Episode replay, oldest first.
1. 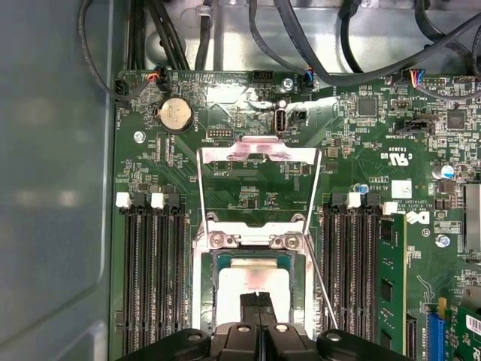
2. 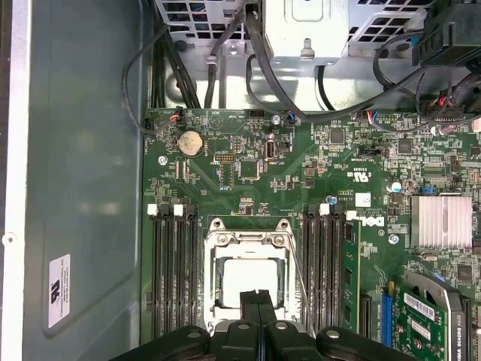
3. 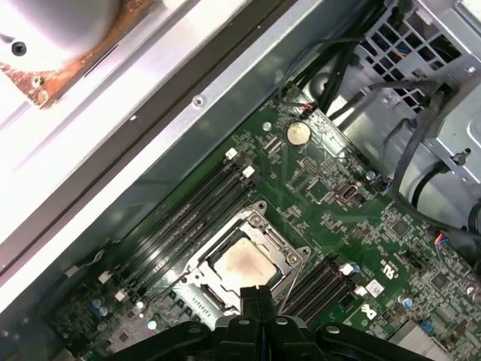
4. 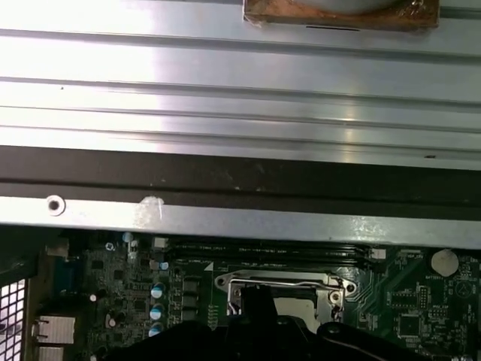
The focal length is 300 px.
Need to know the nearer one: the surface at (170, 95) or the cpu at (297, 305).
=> The cpu at (297, 305)
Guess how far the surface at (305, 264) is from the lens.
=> 21.5 cm
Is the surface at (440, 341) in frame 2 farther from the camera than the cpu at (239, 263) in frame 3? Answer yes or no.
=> No
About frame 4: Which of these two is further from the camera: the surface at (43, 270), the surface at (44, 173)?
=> The surface at (43, 270)
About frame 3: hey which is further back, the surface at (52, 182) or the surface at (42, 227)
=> The surface at (52, 182)
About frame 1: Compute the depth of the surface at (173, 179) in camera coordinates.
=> 19.0 cm
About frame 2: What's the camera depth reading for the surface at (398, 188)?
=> 24.2 cm
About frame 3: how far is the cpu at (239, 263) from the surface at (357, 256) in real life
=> 10.5 cm
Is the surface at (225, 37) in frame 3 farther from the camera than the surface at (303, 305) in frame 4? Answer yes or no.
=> No
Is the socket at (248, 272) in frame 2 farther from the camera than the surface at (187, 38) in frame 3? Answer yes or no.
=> No
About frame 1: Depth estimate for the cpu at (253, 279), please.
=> 17.9 cm
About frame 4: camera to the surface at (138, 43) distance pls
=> 24.3 cm
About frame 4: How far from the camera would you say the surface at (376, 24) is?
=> 23.9 cm
